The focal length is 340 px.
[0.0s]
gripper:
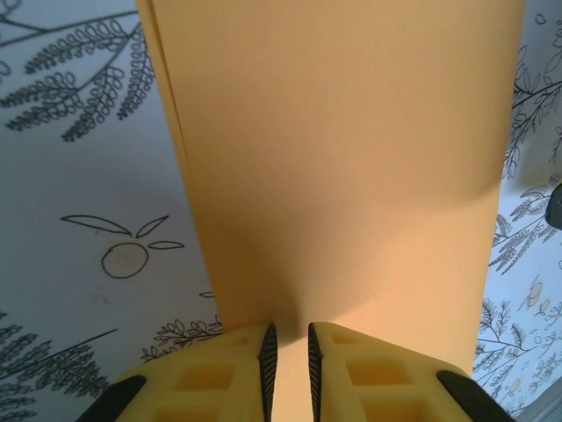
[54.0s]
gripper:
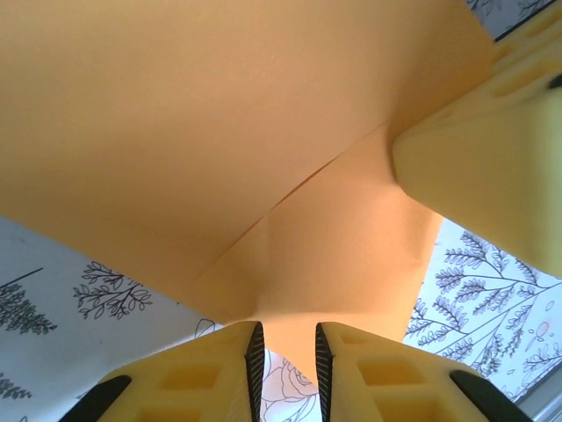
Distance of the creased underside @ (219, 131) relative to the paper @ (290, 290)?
About 5.2 cm.
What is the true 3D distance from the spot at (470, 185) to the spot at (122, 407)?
About 7.4 cm.
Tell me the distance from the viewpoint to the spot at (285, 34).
About 8.5 cm.
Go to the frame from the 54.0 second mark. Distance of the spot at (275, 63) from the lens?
About 8.7 cm.
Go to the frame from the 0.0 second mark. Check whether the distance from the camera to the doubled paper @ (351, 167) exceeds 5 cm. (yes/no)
Yes.
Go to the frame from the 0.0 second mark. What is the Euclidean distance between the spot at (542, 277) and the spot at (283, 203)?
About 15.5 cm.
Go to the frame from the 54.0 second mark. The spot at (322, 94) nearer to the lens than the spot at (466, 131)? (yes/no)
No.
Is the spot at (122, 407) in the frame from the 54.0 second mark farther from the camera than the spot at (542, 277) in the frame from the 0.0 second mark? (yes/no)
No.
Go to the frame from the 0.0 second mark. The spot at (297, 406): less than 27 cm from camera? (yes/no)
Yes.
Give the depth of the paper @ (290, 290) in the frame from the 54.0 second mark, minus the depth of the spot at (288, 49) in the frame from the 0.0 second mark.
3.7 cm.
